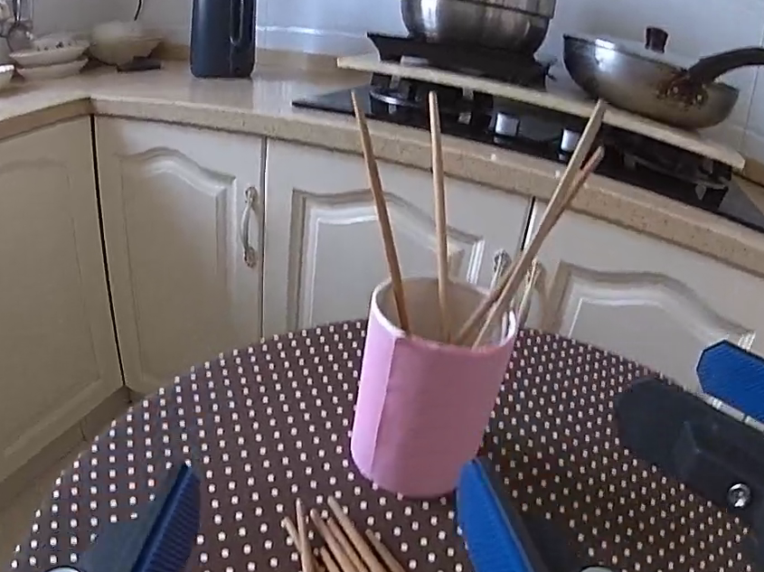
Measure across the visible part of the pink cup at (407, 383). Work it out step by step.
Physical size ≈ 7.5 cm
Edge pixels: (361, 368), (491, 412)
Size in pixels = √((491 - 361)² + (412 - 368)²) = 137 px
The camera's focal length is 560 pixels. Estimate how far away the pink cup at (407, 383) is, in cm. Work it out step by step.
Depth = focal length · physical size / size in pixels = 560 · 7.5 / 137 = 30.7 cm
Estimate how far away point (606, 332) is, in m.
0.698
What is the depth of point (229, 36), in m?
1.035
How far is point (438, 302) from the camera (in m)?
0.323
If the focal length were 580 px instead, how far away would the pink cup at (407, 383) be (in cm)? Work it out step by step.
Depth = focal length · physical size / size in pixels = 580 · 7.5 / 137 = 31.8 cm
